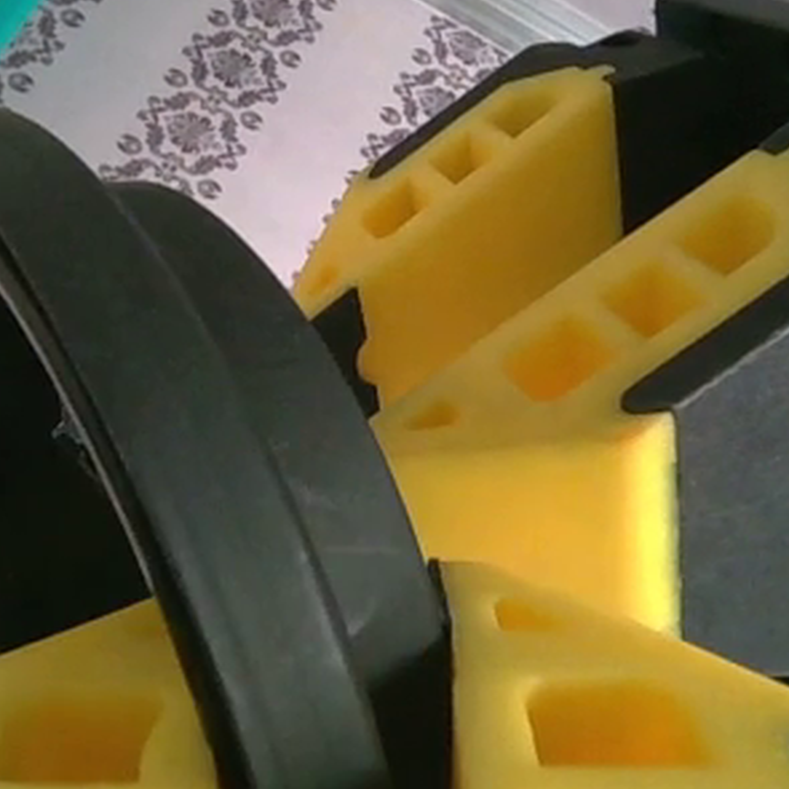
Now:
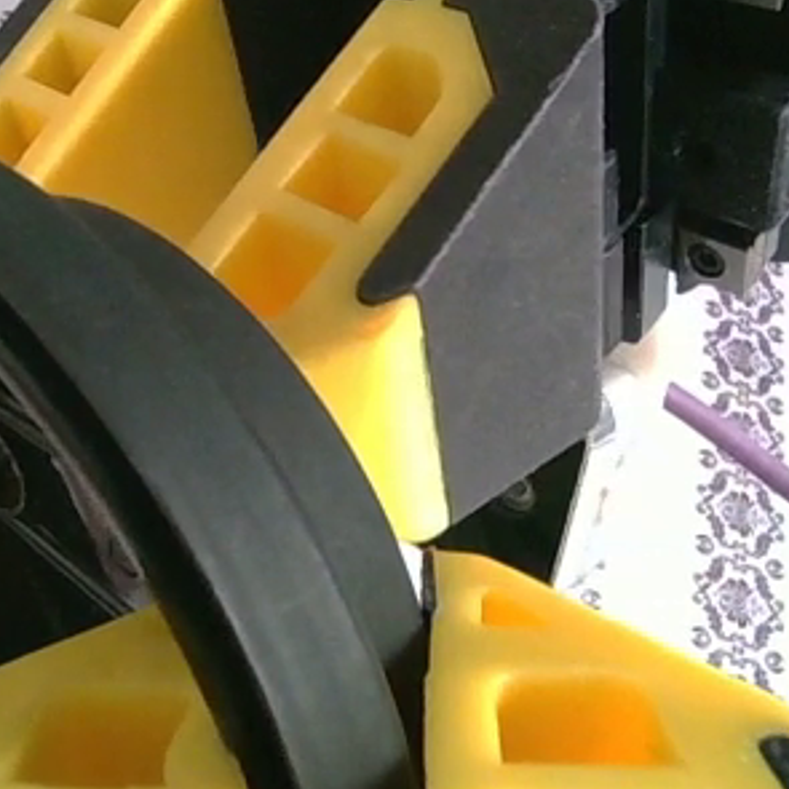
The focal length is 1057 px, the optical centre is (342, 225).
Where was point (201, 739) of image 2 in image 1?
on the gripper
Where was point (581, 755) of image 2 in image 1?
on the gripper
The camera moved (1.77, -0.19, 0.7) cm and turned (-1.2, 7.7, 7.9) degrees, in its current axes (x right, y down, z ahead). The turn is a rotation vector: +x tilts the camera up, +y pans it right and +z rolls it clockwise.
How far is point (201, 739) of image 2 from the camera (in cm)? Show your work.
Match in image 1: it moves with the camera, so can't triangulate
Estimated depth ~ 6.3 cm
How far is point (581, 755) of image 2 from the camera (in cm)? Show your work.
Match in image 1: it moves with the camera, so can't triangulate
Estimated depth ~ 7.1 cm
